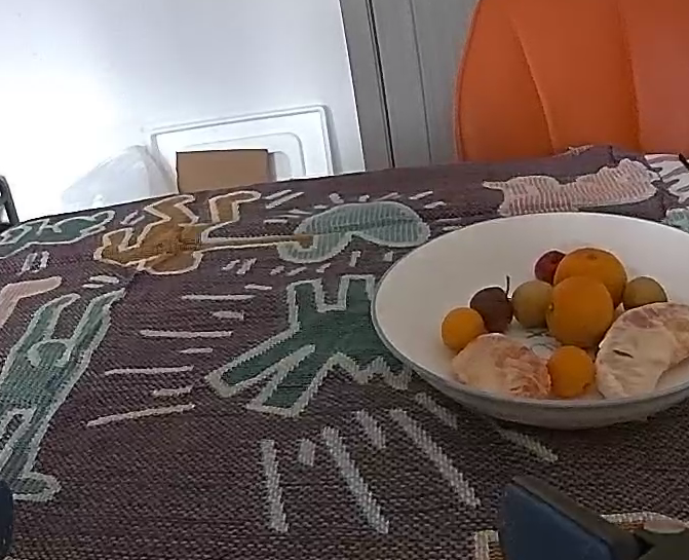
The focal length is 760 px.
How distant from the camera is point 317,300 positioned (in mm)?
486

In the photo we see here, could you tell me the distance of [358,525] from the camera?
307mm

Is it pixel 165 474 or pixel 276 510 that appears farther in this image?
pixel 165 474

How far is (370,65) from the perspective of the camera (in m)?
1.834

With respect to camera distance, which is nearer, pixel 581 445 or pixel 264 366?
pixel 581 445

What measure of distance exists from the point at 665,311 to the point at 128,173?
164.3cm

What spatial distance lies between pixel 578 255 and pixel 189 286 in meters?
0.271

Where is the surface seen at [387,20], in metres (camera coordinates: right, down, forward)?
(0.114, -0.626, 1.783)

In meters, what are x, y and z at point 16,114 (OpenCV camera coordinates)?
(-0.894, -0.465, 1.947)

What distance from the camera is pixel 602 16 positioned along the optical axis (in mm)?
897

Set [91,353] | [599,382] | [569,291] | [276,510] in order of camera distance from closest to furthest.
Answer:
[276,510]
[599,382]
[569,291]
[91,353]

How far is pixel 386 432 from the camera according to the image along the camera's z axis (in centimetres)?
35.6

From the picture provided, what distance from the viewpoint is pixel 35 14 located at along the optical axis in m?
1.824

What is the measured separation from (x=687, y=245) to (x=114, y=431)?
1.118 feet

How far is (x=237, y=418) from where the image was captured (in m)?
0.389

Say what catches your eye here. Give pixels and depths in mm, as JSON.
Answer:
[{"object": "orange chair", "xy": [640, 70], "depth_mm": 899}, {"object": "patterned tablecloth", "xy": [147, 399], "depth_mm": 416}, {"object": "white bowl", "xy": [536, 410], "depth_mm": 311}]

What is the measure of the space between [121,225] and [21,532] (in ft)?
1.322

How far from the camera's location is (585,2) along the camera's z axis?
896mm
